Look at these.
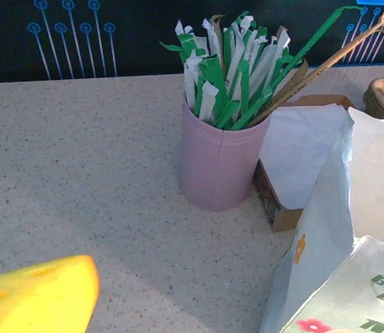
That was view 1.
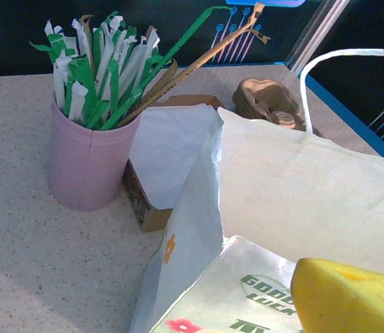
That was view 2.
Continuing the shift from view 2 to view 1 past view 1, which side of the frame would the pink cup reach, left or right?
right
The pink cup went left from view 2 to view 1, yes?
no
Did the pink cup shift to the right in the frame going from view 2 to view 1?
yes
